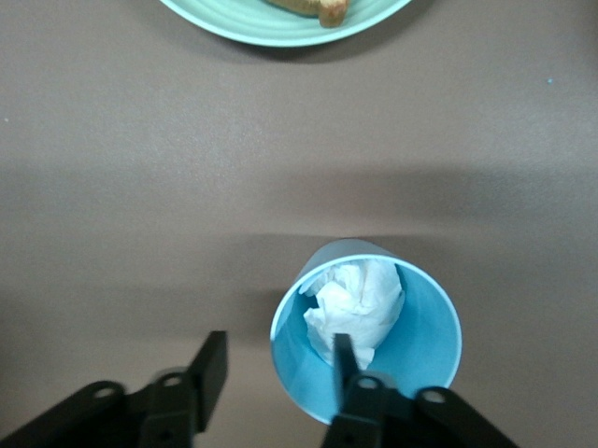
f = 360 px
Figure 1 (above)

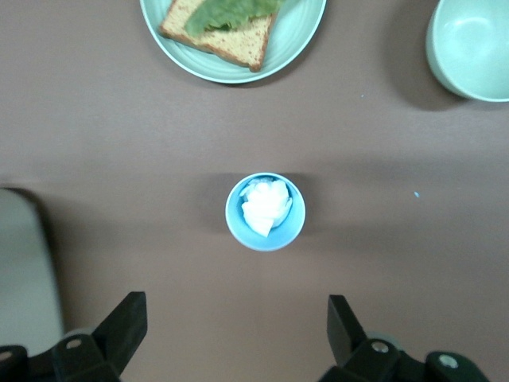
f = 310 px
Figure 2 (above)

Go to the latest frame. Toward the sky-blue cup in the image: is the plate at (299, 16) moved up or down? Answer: Down.
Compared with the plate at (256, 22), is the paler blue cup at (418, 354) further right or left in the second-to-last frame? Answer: Right.
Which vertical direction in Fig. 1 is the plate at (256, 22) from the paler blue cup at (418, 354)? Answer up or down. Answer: Up.
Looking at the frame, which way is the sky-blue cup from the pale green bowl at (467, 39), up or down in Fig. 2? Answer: Down.
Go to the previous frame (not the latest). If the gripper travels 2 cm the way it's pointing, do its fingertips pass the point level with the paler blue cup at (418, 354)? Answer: Yes.
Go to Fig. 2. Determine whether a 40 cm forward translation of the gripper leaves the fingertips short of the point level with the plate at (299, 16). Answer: No.
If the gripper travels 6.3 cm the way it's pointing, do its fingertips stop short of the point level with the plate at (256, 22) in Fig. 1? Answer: No.
